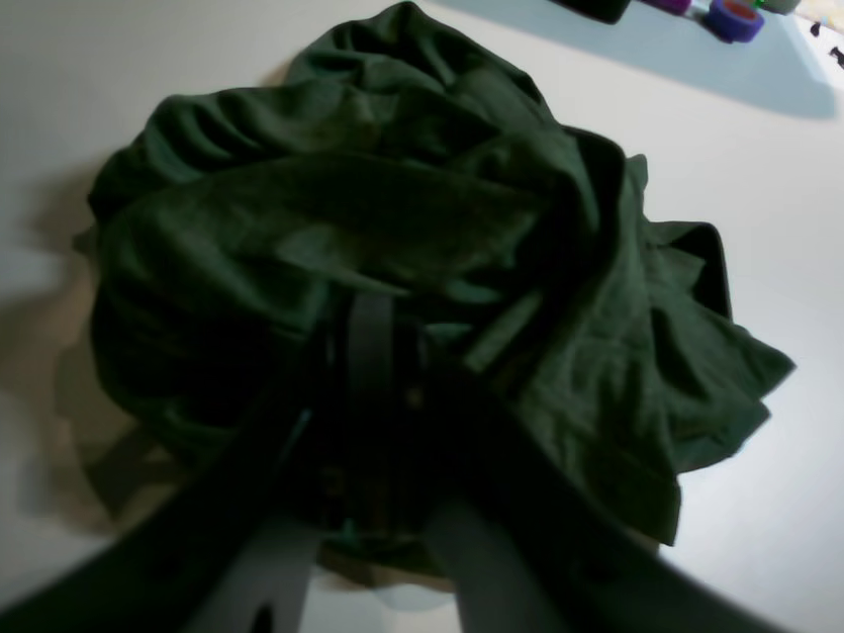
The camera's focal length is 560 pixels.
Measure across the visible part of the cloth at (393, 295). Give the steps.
Real span ≈ 26.1 cm
Edges: (149, 120), (680, 500)
Span in the image = √((680 - 149)² + (500 - 120)²) = 653 px
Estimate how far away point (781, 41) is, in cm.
52.4
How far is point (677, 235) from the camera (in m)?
0.294
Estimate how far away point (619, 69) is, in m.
0.427
